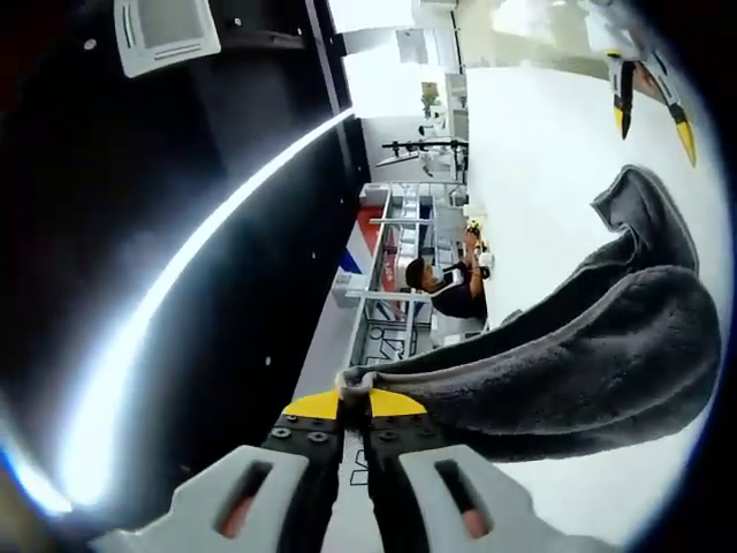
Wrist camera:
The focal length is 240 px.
**Could you estimate how far point [207, 245] is from the camera?
A: 8.42 meters
B: 3.99 meters
C: 1.89 meters
D: 0.90 meters**
C

**Between point [465, 403] and point [203, 119], how far is it?
A: 2.84 meters
B: 1.32 meters
C: 6.10 meters
D: 13.08 meters**
A

**Estimate the real-world distance between point [380, 449] and point [347, 113].
A: 11.36 meters
B: 1.39 meters
C: 5.64 meters
D: 2.80 meters**
C

**What's the camera's distance to point [523, 266]?
A: 0.47 meters
B: 0.74 meters**
B

**From where this photo was taken, how far away is point [407, 169]?
A: 0.77 meters
B: 2.89 meters
C: 5.59 meters
D: 1.49 meters**
C

